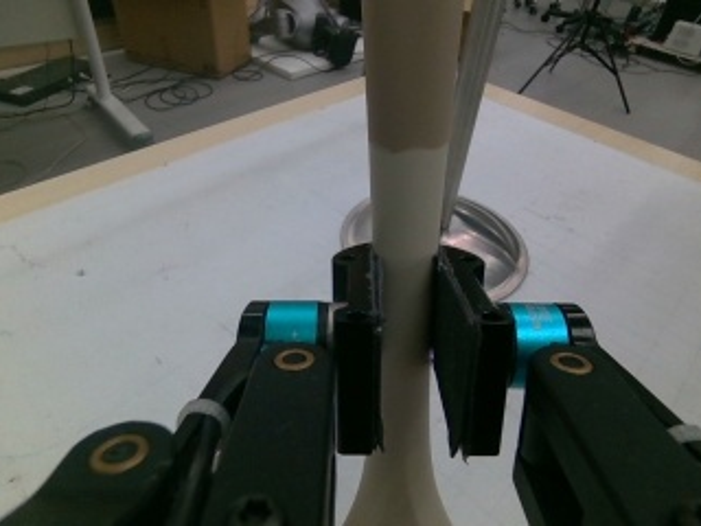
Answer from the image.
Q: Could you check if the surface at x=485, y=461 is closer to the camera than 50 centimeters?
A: yes
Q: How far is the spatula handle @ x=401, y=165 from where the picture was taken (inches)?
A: In this image, the depth of the spatula handle @ x=401, y=165 is roughly 3.2 inches.
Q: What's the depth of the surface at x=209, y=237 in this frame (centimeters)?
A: Measured from the camera, the surface at x=209, y=237 is 36.9 centimeters away.
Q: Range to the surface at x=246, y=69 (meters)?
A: The surface at x=246, y=69 lies at roughly 2.337 meters from the camera.
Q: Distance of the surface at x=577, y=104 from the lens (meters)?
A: The camera sees the surface at x=577, y=104 at a depth of 2.343 meters.
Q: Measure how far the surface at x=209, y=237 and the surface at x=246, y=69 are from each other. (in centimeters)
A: As the crow flies, the surface at x=209, y=237 to the surface at x=246, y=69 is 221.4 centimeters.
